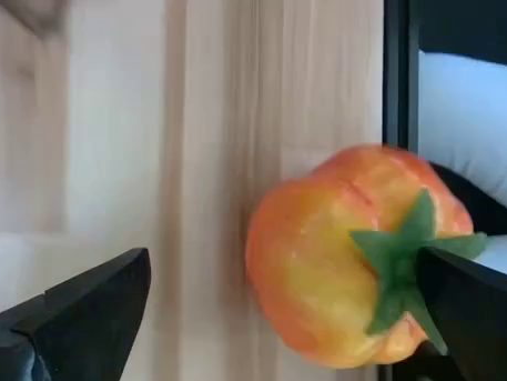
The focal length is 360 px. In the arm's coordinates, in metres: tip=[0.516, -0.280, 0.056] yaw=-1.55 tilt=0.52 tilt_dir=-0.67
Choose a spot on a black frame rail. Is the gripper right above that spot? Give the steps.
Black frame rail: at (397, 67)
Where the gripper would land: (238, 253)
Error right in the picture: about 0.079 m
Error up in the picture: about 0.088 m
Picture right, in the arm's axes = (cos(yaw), sin(yaw)) = (cos(-1.55), sin(-1.55)) = (0.021, -1.000)
Picture up, in the arm's axes = (-sin(yaw), cos(yaw)) = (1.000, 0.021)
Move = error right * picture right + error up * picture up = 0.079 * (0.021, -1.000) + 0.088 * (1.000, 0.021) = (0.090, -0.077) m
Goal = tip + move = (0.516, -0.280) + (0.090, -0.077) = (0.606, -0.357) m
Length of the move = sqrt(0.090^2 + (-0.077)^2) = 0.118 m
Lined up (within 0.02 m)? 0.118 >= 0.02, so no
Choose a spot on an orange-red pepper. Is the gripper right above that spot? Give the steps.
Orange-red pepper: at (337, 272)
Where the gripper would land: (238, 253)
Error right in the picture: about 0.014 m
Error up in the picture: about -0.001 m
Picture right, in the arm's axes = (cos(yaw), sin(yaw)) = (cos(-1.55), sin(-1.55)) = (0.021, -1.000)
Picture up, in the arm's axes = (-sin(yaw), cos(yaw)) = (1.000, 0.021)
Move = error right * picture right + error up * picture up = 0.014 * (0.021, -1.000) + (-0.001) * (1.000, 0.021) = (-0.001, -0.014) m
Goal = tip + move = (0.516, -0.280) + (-0.001, -0.014) = (0.515, -0.294) m
Length of the move = sqrt((-0.001)^2 + (-0.014)^2) = 0.014 m
Lined up (within 0.02 m)? 0.014 < 0.02, so yes
